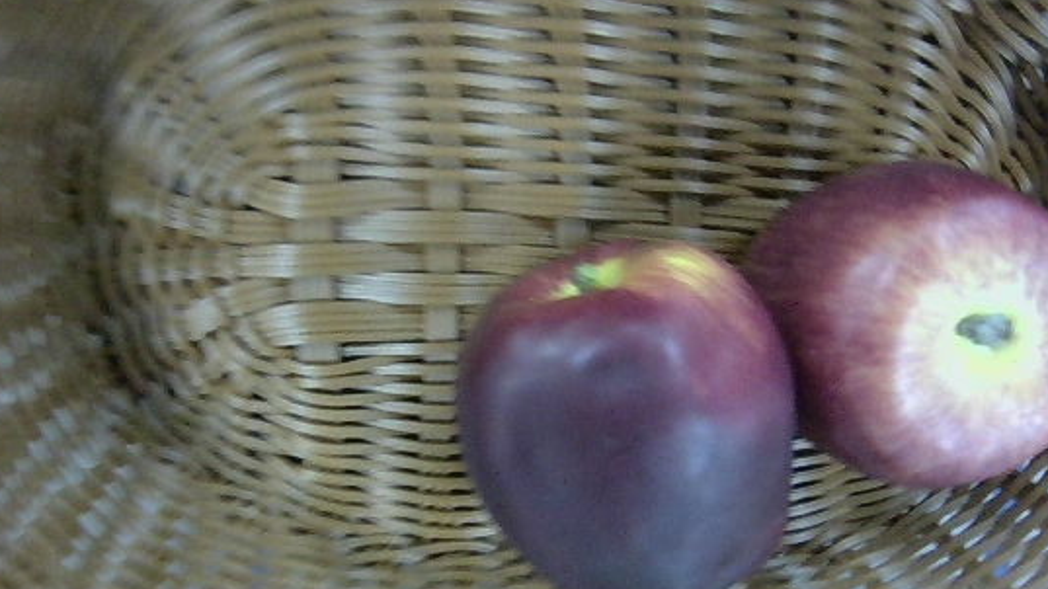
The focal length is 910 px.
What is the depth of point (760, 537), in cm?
19.8
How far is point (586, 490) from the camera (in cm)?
19.2
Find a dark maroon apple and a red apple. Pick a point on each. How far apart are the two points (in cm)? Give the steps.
Dark maroon apple: at (629, 414), depth ≈ 18.6 cm
Red apple: at (941, 311), depth ≈ 19.5 cm
Gap across the image ≈ 7.2 cm
Depth gap = 19.5 - 18.6 = 0.9 cm
Straight-line distance = √(gap across the image² + depth gap²) = √(7.2² + 0.9²) = 7.3 cm
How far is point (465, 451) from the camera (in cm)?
21.1
